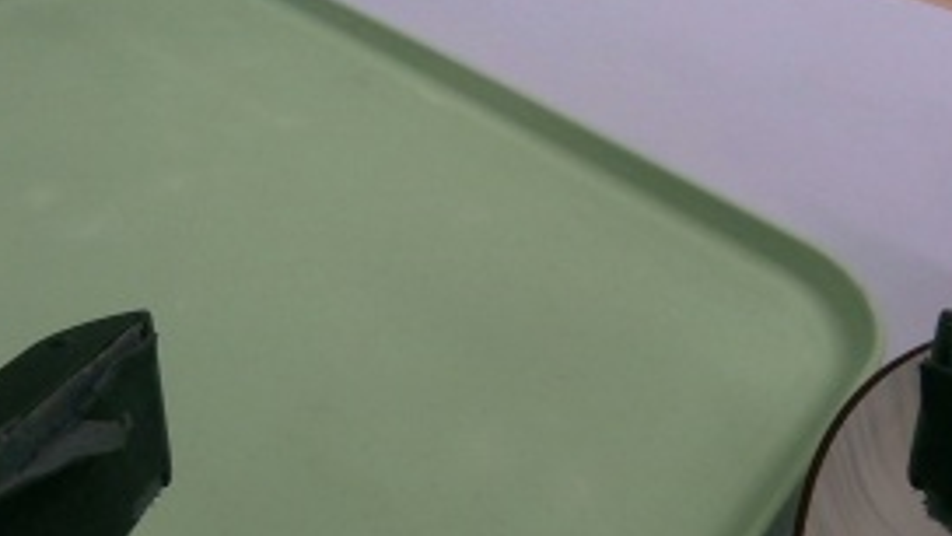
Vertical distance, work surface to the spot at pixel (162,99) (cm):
0.0
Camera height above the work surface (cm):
16.2
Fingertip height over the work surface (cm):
7.7
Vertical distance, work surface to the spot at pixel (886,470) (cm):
2.1
